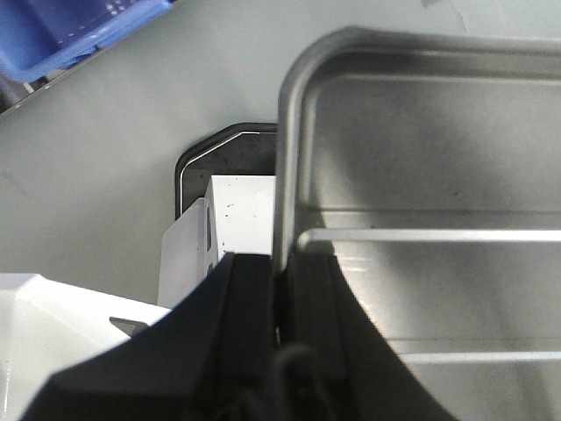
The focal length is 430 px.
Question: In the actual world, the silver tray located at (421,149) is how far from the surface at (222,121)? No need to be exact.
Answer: about 841 mm

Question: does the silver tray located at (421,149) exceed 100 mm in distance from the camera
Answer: yes

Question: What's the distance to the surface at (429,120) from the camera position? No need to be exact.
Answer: about 144 mm

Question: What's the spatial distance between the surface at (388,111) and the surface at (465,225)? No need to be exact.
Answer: about 54 mm

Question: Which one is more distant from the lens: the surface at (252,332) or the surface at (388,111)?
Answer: the surface at (388,111)

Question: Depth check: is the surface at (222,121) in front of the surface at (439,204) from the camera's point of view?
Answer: no

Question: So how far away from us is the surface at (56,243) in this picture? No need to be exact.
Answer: about 1003 mm

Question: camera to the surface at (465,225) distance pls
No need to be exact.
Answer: about 159 mm

